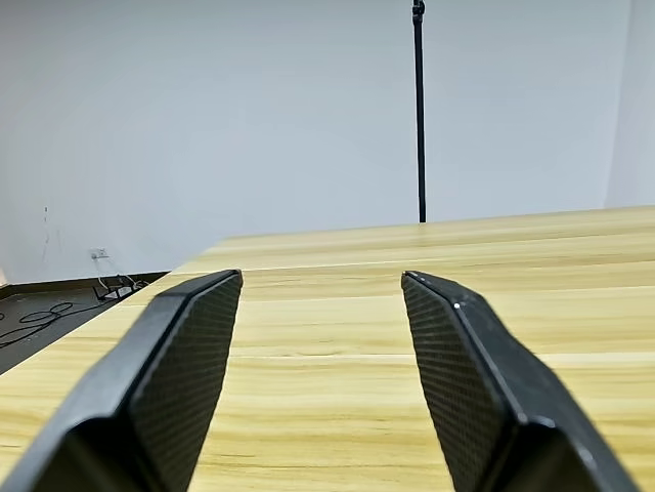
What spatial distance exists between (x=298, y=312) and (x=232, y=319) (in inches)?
12.22

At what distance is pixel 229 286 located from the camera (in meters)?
0.091

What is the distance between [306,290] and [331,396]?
0.227 m

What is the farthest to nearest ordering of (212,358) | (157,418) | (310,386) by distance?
(310,386) → (212,358) → (157,418)

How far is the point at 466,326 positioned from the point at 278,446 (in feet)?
0.653

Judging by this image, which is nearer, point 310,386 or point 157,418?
point 157,418

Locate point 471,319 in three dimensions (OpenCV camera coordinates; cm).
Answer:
(3.0, 1.2, 6.5)

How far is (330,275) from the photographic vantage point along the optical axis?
51.4cm

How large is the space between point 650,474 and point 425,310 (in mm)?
212

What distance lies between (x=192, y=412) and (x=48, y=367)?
1.294 ft

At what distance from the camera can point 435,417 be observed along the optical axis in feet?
0.260

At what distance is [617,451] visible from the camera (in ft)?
0.613

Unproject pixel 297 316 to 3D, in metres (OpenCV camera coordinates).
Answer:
(-0.041, 0.067, 0.390)

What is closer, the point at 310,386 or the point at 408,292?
the point at 408,292

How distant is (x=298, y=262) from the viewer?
59.9 cm

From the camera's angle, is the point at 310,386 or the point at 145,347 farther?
the point at 310,386

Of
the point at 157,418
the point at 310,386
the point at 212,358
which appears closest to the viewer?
the point at 157,418

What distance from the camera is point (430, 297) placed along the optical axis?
0.078m

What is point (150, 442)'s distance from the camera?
52mm

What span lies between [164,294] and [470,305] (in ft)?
0.226

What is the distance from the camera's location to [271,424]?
0.232 metres

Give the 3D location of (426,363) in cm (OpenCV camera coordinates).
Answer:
(2.6, 2.7, 8.3)

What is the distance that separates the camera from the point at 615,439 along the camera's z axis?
19.5 centimetres
